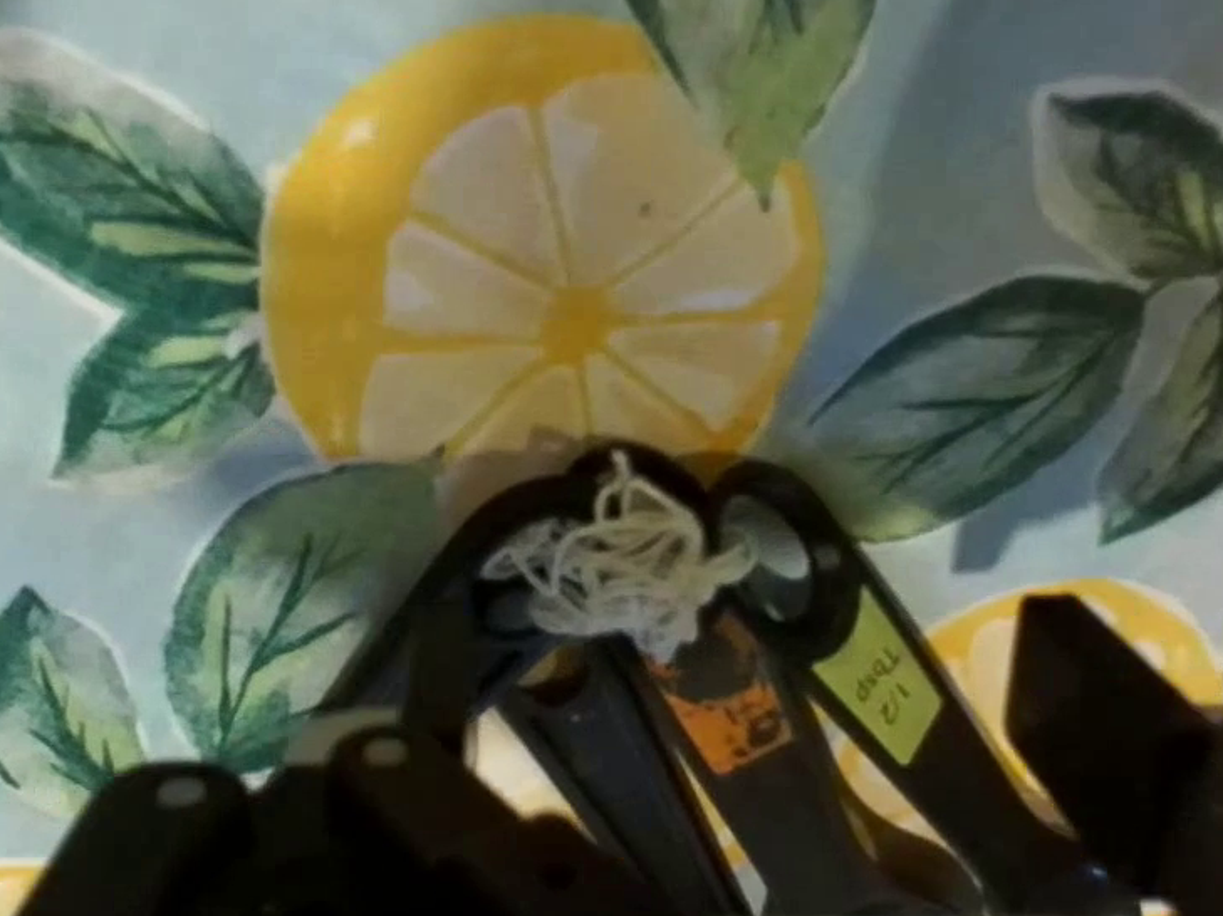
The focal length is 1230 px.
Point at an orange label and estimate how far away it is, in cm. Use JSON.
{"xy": [713, 681], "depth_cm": 18.5}
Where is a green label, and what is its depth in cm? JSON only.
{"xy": [871, 673], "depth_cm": 18.6}
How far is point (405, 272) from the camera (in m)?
0.161
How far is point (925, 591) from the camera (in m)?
0.195
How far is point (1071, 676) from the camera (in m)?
0.144
